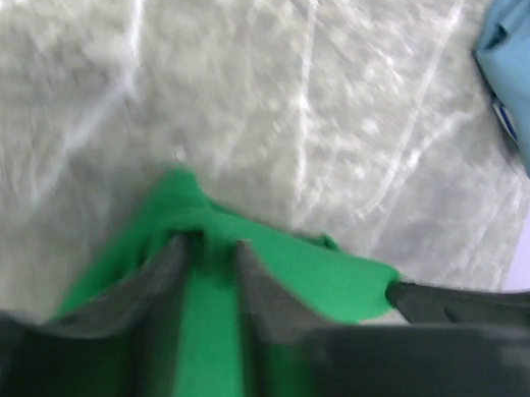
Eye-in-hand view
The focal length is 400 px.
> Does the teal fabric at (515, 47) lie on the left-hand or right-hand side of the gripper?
Right
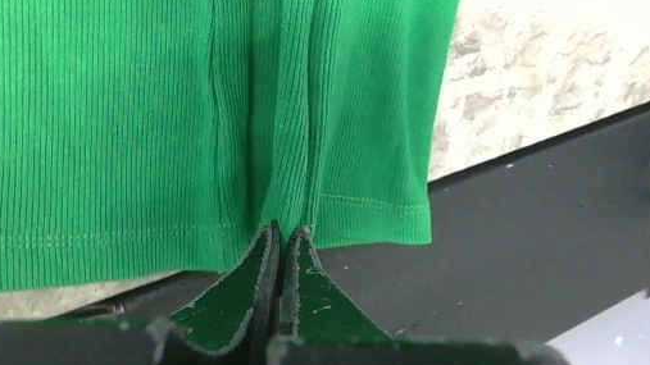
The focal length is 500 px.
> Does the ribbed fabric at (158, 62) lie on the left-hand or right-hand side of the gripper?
Left
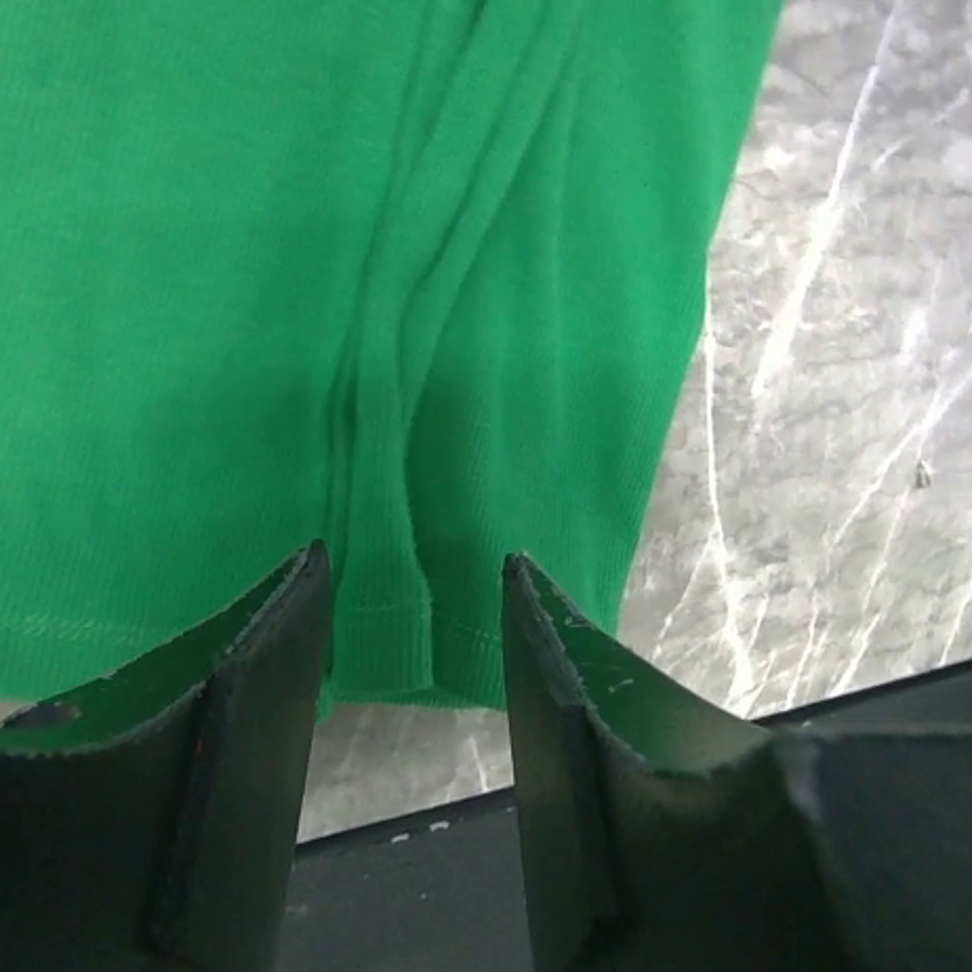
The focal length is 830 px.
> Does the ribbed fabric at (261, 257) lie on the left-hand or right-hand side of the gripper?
Left
